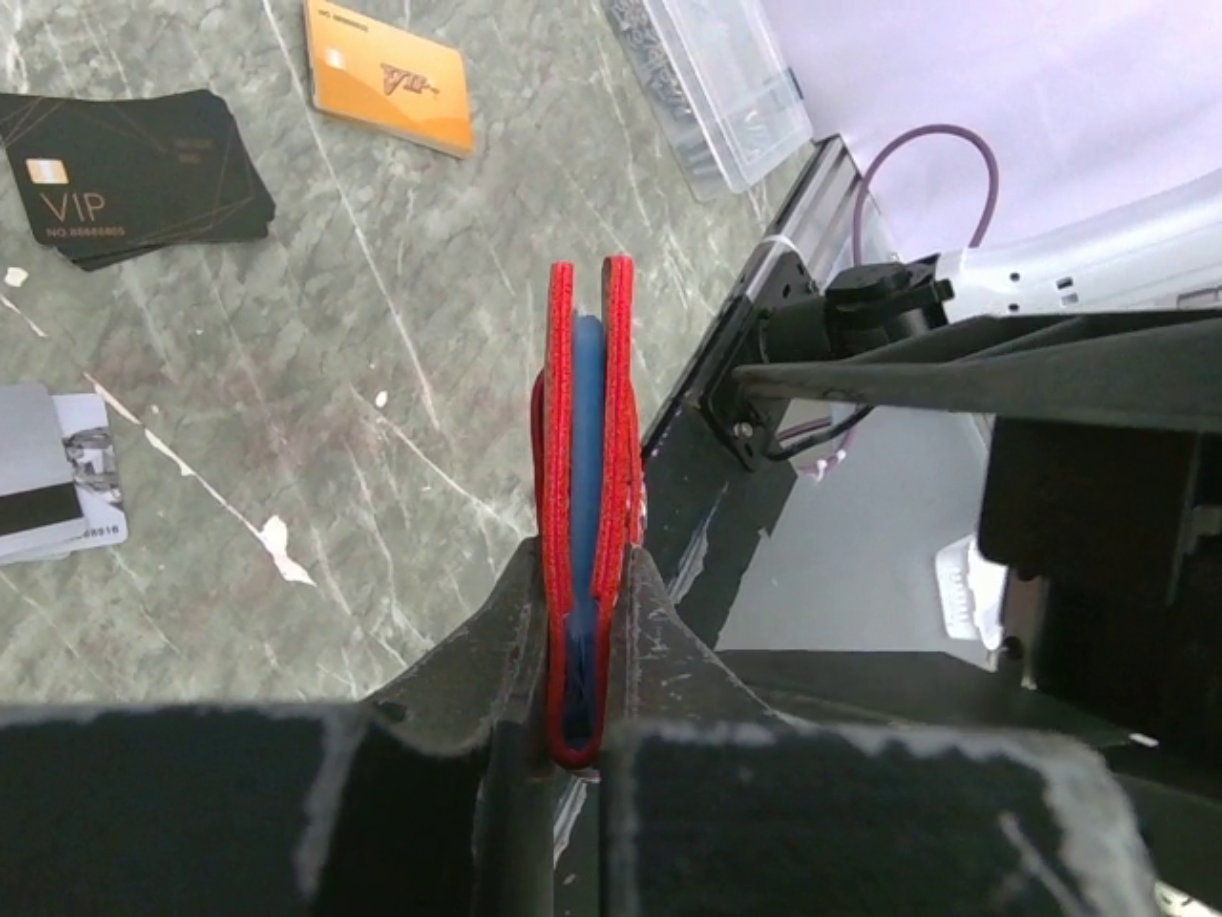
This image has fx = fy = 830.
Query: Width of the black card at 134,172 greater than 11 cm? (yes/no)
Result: no
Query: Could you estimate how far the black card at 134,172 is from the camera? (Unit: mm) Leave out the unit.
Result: 309
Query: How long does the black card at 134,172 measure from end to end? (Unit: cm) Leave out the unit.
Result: 8.3
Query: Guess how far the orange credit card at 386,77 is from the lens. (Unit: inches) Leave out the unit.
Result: 15.6
